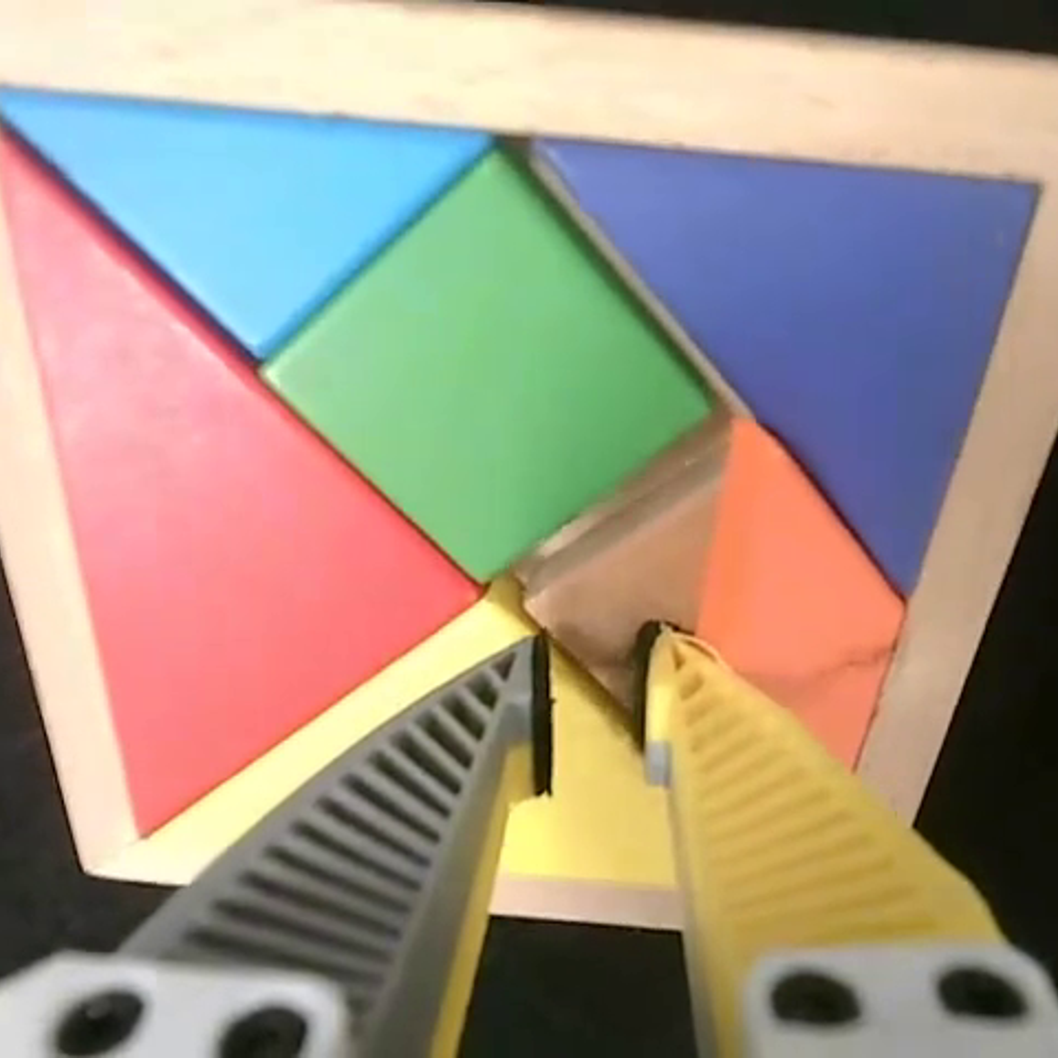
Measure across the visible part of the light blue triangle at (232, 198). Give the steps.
True span ≈ 2.2 cm
Edges: (220, 325), (241, 110)
Apparent span = √((241 - 220)² + (325 - 110)²) = 216 px
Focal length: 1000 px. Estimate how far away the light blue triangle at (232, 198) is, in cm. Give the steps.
Depth = focal length × true span / apparent span = 1000 × 2.2 / 216 = 10.2 cm
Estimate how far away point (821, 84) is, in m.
0.094
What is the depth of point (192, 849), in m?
0.148
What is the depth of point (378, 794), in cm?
9.6
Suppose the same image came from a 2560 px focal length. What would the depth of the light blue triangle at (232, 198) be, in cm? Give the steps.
Depth = focal length × true span / apparent span = 2560 × 2.2 / 216 = 26.1 cm
